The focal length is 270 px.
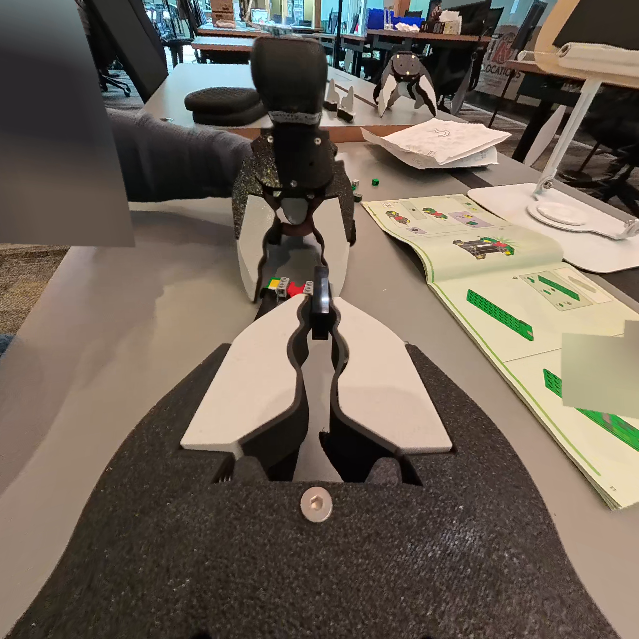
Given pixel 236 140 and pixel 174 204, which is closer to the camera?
pixel 236 140

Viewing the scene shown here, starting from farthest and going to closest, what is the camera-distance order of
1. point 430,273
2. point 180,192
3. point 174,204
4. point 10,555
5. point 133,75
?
point 133,75, point 174,204, point 180,192, point 430,273, point 10,555

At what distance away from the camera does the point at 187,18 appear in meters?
2.88

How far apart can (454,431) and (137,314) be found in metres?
0.26

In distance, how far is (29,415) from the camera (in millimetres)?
173

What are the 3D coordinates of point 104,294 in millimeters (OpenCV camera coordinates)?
(-202, -24, 251)

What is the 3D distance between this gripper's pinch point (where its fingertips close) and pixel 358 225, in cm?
24.7

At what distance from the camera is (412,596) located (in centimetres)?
4.0

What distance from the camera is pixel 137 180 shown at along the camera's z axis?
30.4 cm

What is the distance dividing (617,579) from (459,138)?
57.2 centimetres

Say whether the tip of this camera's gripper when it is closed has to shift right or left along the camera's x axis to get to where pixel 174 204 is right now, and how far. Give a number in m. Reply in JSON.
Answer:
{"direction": "left", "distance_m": 0.203}

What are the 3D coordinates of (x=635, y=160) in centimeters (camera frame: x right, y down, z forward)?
(185.0, -92.7, 156.8)

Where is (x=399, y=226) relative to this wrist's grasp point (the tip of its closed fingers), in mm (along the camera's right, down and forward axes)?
(105, -113, 211)

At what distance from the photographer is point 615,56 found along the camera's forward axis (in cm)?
27.6

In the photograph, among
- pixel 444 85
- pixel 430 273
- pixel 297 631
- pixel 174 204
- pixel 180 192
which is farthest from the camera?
pixel 444 85

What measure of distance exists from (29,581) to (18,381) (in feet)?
0.42

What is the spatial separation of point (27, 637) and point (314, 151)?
0.27 metres

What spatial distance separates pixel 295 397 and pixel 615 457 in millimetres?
221

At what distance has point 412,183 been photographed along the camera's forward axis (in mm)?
455

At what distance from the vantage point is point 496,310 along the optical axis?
0.25m

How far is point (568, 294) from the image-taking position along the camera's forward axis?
0.27 m

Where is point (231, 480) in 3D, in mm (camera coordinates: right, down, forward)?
(-20, 36, 61)

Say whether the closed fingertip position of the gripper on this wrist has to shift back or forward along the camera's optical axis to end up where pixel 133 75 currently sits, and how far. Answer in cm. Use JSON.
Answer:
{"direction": "forward", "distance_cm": 58.4}

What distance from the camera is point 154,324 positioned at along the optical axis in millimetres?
229

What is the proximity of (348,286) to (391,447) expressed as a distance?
8.61 inches

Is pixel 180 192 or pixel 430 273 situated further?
pixel 180 192

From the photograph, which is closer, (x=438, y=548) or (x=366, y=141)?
(x=438, y=548)
